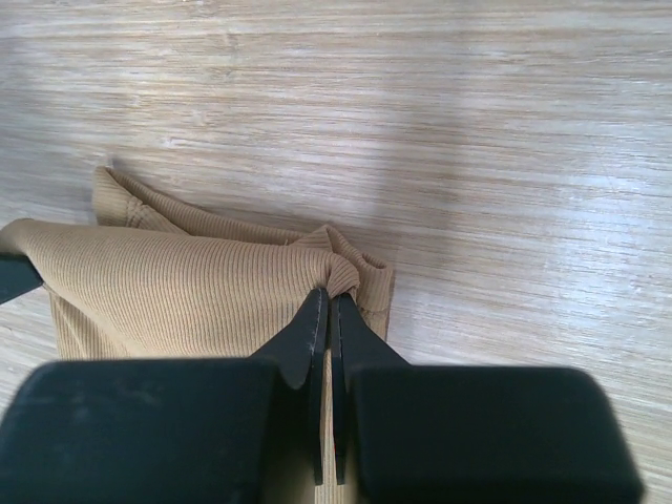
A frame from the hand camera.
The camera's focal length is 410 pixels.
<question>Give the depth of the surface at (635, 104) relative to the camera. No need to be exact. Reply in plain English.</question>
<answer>Around 118 millimeters.</answer>
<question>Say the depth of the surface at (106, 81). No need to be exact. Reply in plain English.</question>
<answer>Approximately 177 millimeters.</answer>
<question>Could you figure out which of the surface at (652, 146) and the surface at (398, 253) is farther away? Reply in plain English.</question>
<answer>The surface at (398, 253) sits farther back.</answer>
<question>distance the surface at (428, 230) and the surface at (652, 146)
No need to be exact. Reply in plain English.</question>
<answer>Roughly 71 millimeters.</answer>
